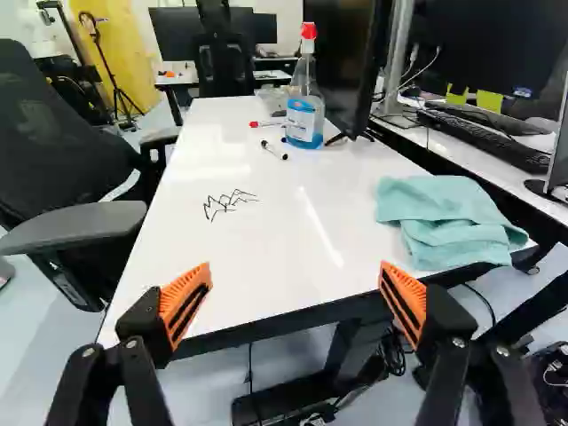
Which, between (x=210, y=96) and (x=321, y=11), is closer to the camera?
(x=321, y=11)

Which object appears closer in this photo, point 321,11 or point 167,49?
point 321,11

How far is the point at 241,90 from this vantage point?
140.8cm

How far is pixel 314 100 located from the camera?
528mm

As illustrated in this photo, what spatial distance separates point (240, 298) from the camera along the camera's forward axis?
24.5 centimetres

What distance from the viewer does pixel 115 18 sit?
2.890 meters

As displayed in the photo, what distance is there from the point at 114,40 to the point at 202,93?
308.8 centimetres

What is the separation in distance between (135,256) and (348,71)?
58.1 cm

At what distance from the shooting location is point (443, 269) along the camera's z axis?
28.0cm

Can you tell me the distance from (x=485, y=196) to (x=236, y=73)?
4.874 ft

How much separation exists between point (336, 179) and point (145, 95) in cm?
474.5

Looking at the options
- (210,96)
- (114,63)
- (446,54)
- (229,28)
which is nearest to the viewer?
(446,54)

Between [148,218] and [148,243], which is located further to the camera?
[148,218]

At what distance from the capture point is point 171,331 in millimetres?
124

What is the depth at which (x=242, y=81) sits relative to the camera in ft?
4.512

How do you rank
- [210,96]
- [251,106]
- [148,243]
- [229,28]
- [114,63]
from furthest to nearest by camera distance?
1. [114,63]
2. [210,96]
3. [229,28]
4. [251,106]
5. [148,243]

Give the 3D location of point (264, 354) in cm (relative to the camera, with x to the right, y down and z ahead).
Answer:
(-11.5, 55.2, 88.0)

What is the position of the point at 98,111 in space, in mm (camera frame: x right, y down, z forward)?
(-2930, -1664, 3123)

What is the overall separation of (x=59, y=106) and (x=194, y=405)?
1009 mm

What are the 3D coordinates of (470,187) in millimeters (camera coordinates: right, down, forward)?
(325, -62, 383)

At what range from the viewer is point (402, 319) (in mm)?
141

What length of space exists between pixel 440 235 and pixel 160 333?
331 millimetres

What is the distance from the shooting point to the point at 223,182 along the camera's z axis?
456 mm
